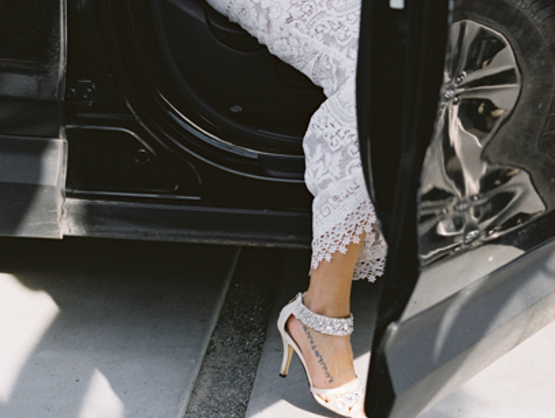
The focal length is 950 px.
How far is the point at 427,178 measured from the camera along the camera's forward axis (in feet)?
4.24

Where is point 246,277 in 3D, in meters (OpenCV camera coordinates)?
(-0.08, 0.17, 2.44)

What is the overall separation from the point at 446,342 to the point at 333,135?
1.58ft

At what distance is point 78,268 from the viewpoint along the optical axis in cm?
241

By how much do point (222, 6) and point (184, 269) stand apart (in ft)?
2.55

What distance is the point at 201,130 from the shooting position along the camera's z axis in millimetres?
1933

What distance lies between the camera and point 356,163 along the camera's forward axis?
5.79ft

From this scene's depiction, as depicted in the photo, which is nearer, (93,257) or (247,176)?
(247,176)

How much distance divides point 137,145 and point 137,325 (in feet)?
1.53

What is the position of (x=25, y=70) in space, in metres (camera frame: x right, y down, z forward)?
(-0.49, -0.27, 1.81)

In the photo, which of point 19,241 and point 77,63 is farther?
point 19,241

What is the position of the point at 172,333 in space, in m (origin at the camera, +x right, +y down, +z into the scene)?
(-0.24, 0.28, 2.16)

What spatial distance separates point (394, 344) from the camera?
1.36 metres

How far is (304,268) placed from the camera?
2.48 m

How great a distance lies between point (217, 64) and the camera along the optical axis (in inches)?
78.6

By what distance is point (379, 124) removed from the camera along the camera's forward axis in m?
1.37

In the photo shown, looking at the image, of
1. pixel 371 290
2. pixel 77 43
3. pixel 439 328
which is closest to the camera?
pixel 439 328

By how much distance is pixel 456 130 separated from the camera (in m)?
1.33

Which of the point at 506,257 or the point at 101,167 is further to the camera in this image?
the point at 101,167

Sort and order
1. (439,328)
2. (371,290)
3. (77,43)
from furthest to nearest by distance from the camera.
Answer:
(371,290) > (77,43) > (439,328)

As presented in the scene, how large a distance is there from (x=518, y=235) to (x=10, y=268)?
135cm

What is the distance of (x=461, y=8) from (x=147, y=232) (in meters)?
0.93

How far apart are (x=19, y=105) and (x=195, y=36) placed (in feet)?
1.31
